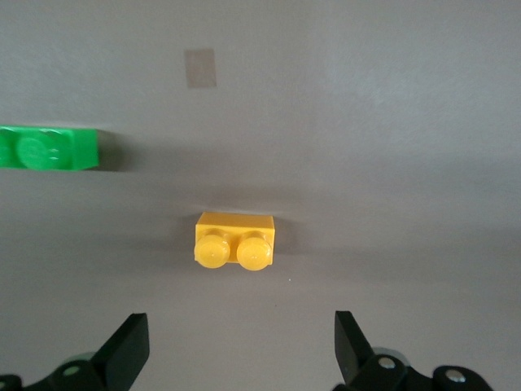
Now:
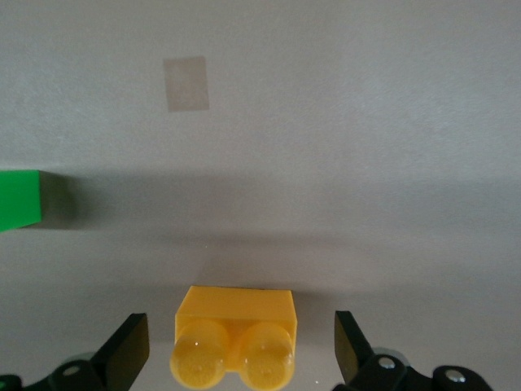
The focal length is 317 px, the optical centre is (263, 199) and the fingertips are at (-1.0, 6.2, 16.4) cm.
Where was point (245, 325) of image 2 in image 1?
[240, 233]
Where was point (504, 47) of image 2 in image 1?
[424, 45]
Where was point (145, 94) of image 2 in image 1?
[171, 75]
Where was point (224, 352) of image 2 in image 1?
[227, 247]
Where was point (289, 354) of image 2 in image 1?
[268, 249]
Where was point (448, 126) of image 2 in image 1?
[385, 102]
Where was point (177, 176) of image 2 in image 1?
[194, 135]
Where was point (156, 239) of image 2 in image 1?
[180, 179]
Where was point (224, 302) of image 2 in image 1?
[226, 220]
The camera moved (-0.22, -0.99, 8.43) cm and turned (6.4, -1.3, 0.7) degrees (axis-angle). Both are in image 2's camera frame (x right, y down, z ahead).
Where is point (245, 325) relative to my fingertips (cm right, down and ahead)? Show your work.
Same point in image 1: (240, 233)
Lens distortion: small
Corrected for the turn = (240, 233) rotated by (-6.4, 1.3, -0.7) degrees = (248, 270)
Parallax in y = 270 − 325 = -55 px
Pixels from centre = 270 − 199 = 71 px
Depth = (focal length × move down − pixels from centre × move ahead) / parallax = (317 × (-0.99) − 71 × 8.43) / (-55) = (-313.83 − 598.53) / (-55) = -912.36 / (-55) = 16.6 cm
Right of the camera = (x − centre x) × depth / focal length = (245 − 263) × 16.6 / 317 = -0.9 cm
Down from the camera = (y − centre y) × depth / focal length = (325 − 199) × 16.6 / 317 = 6.6 cm
Offset = (right, down, depth) − fingertips = (-0.9, 6.6, 16.6) − (-1.0, 6.2, 16.4) = (0.1, 0.4, 0.2) cm
Between the fingers? yes
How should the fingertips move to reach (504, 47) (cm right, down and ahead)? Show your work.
Same point in image 1: (424, 45)
Lens distortion: small
Corrected for the turn = (424, 45) rotated by (-6.4, 1.3, -0.7) degrees = (424, 83)
Parallax in x = 424 − 504 = -80 px
Pixels from centre = 424 − 263 = 161 px
Depth = (focal length × move right − pixels from centre × move ahead) / parallax = (317 × (-0.22) − 161 × 8.43) / (-80) = (-69.74 − 1357.23) / (-80) = -1426.97 / (-80) = 17.8 cm
Right of the camera ≈ 13.7 cm
Down from the camera ≈ -8.6 cm
Offset = (right, down, depth) − fingertips = (13.7, -8.6, 17.8) − (-1.0, 6.2, 16.4) = (14.7, -14.8, 1.4) cm
Between the fingers? no
